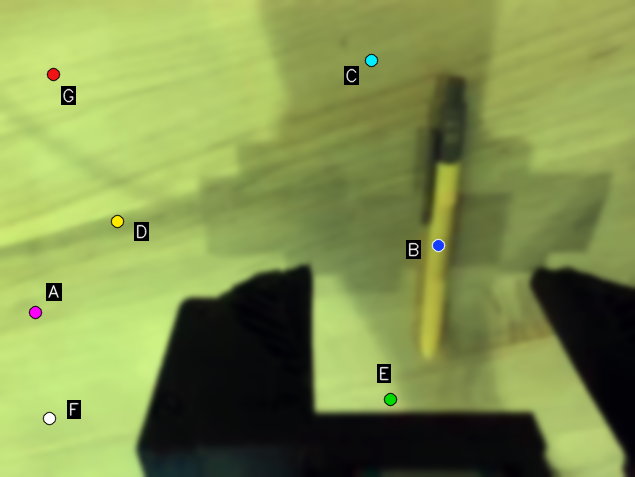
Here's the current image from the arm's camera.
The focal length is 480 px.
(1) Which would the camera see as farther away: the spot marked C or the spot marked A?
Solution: the spot marked A
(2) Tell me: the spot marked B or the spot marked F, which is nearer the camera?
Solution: the spot marked B
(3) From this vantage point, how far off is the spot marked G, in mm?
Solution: ~185 millimeters
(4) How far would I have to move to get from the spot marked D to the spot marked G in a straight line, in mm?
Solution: ~65 millimeters
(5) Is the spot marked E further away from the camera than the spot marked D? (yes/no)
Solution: yes
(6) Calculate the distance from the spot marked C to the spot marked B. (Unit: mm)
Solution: ~87 millimeters
